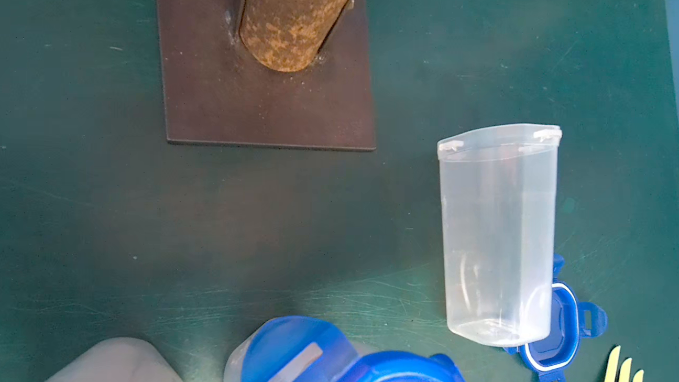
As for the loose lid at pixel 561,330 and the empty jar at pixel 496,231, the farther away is the loose lid.
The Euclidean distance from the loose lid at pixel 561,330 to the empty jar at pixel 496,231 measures 0.19 meters.
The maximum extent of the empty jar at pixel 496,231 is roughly 0.13 meters.
